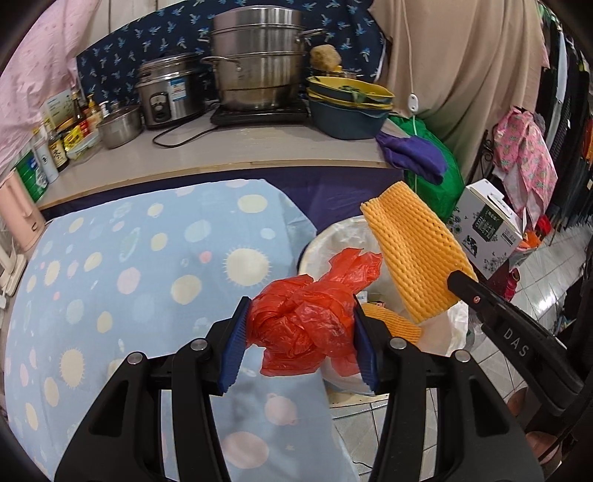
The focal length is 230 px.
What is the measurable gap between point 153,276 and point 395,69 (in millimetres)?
997

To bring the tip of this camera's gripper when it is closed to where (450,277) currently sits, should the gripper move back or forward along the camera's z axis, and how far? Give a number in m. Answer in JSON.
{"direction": "forward", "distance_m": 0.023}

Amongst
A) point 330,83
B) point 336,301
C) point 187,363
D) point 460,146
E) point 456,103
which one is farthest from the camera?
point 460,146

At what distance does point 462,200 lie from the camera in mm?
618

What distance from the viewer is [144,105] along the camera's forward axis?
0.536 metres

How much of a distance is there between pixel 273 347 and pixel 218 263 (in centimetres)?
23.7

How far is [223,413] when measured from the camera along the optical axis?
18.1cm

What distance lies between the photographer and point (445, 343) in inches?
8.58

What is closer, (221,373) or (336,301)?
(221,373)

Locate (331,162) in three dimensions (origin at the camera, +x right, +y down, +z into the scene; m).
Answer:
(0.074, -0.165, 0.462)

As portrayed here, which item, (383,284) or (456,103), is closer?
(383,284)

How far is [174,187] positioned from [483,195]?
35.36 inches

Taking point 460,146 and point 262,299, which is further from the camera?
point 460,146

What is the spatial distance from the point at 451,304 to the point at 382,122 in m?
0.522

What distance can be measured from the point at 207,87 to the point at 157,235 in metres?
0.817

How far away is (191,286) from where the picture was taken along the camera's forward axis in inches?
11.06

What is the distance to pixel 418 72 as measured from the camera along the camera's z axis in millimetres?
602

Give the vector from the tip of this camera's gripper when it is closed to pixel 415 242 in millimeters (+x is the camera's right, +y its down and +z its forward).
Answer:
(108, -33, 58)

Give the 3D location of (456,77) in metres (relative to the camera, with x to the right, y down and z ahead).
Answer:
(0.660, -0.676, 0.579)

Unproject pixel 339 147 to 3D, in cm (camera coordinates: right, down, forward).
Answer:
(10.0, -22.3, 50.6)

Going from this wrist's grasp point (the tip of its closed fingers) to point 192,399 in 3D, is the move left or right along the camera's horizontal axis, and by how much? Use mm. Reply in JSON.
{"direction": "left", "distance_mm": 28}

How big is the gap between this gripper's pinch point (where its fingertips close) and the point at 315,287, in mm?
27

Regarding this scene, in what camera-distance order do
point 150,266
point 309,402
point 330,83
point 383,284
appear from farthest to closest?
point 330,83, point 383,284, point 150,266, point 309,402

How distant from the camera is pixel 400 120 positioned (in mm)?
750

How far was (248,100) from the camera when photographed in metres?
0.540

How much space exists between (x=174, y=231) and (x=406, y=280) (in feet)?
1.124

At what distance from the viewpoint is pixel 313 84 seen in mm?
472
